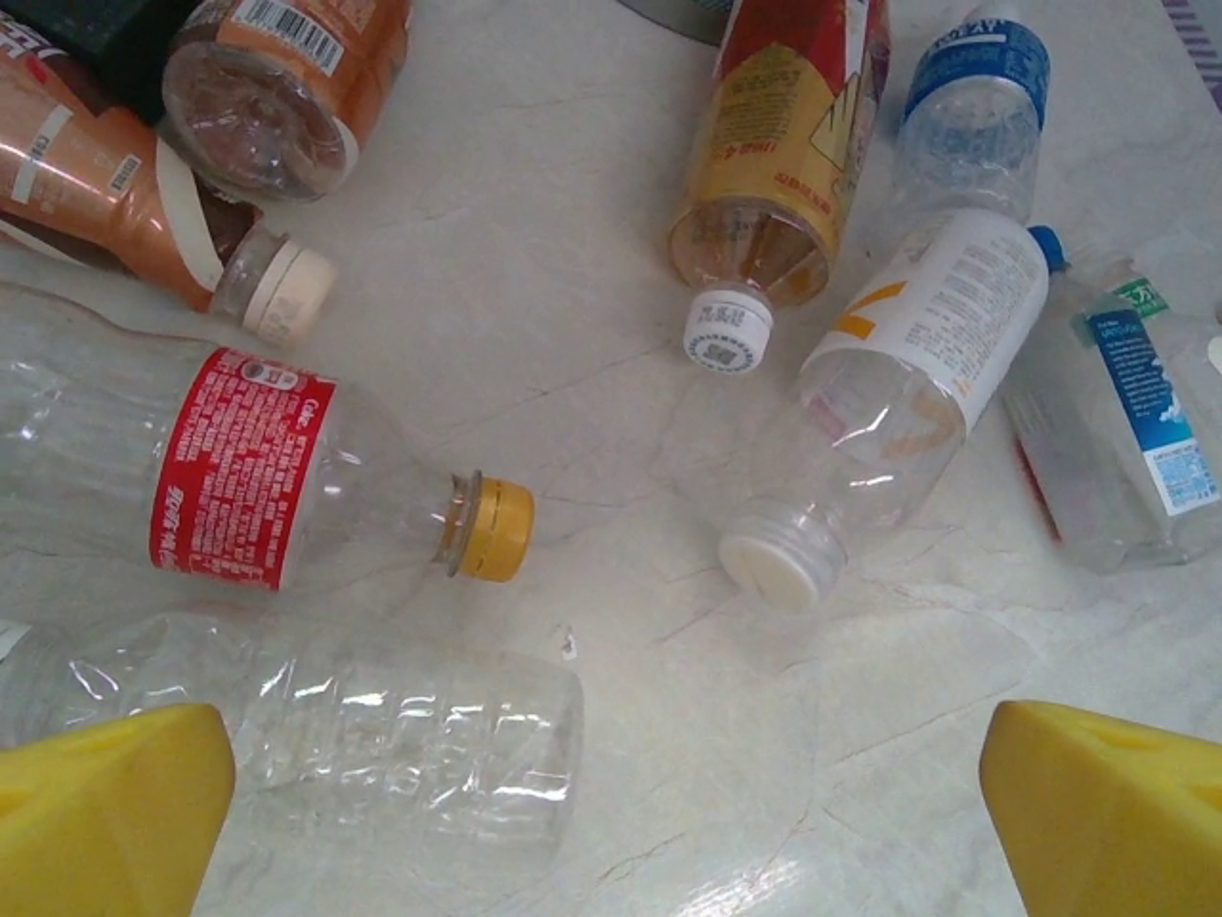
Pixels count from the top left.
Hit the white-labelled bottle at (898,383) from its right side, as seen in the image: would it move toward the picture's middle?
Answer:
yes
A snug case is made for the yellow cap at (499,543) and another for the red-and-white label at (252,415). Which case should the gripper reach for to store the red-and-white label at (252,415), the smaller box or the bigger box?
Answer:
the bigger box
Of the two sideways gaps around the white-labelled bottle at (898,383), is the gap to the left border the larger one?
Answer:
yes
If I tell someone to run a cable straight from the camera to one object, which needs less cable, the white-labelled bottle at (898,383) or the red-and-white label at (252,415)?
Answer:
the red-and-white label
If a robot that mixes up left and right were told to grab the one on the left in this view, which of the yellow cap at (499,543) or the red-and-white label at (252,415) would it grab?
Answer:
the yellow cap
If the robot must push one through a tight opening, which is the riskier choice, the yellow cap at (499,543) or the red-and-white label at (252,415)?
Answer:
the red-and-white label
